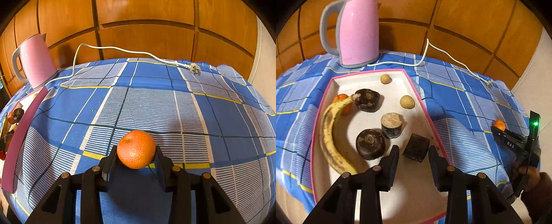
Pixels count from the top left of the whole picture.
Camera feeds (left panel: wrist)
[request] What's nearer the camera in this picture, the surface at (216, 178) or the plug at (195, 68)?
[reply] The surface at (216, 178).
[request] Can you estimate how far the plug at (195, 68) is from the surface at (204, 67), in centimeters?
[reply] 11.3 cm.
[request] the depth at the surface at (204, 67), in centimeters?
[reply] 31.1 cm.
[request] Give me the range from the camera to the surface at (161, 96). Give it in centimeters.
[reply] 19.3 cm.
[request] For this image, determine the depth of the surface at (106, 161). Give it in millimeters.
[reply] 86 mm.
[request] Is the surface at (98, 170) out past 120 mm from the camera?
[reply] No.
